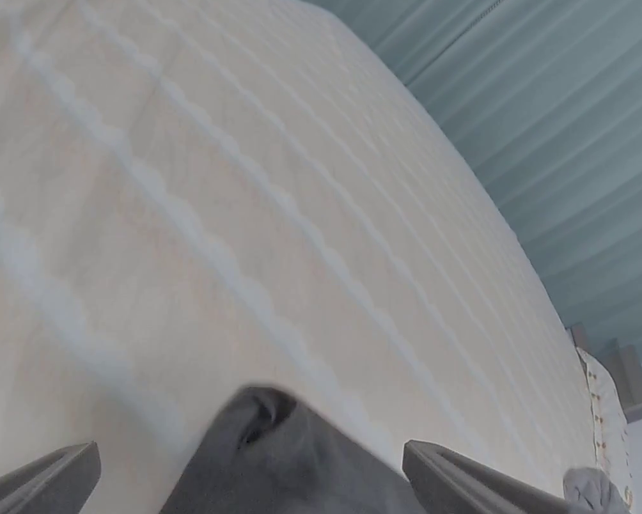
> From where the camera stands, is the spot at (x=332, y=41) or the spot at (x=339, y=15) closer?
[A] the spot at (x=339, y=15)
[B] the spot at (x=332, y=41)
B
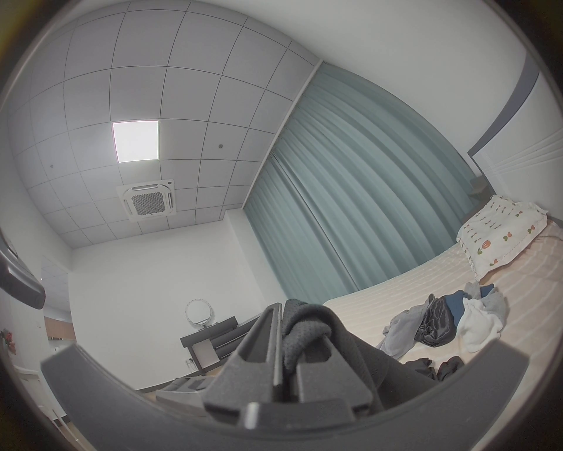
> From where the camera stands, is the spot at (x=333, y=287) or the spot at (x=261, y=303) closer?
[A] the spot at (x=261, y=303)
[B] the spot at (x=333, y=287)
B
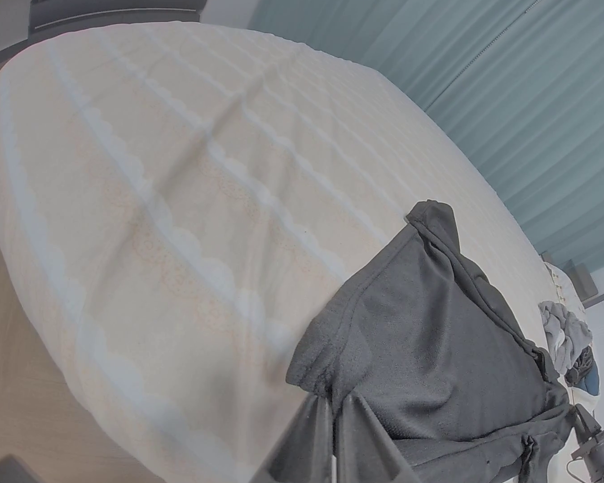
> From where the camera stands, is the spot at (x=172, y=184) or the spot at (x=391, y=156) closer?
[A] the spot at (x=391, y=156)
[B] the spot at (x=172, y=184)
B
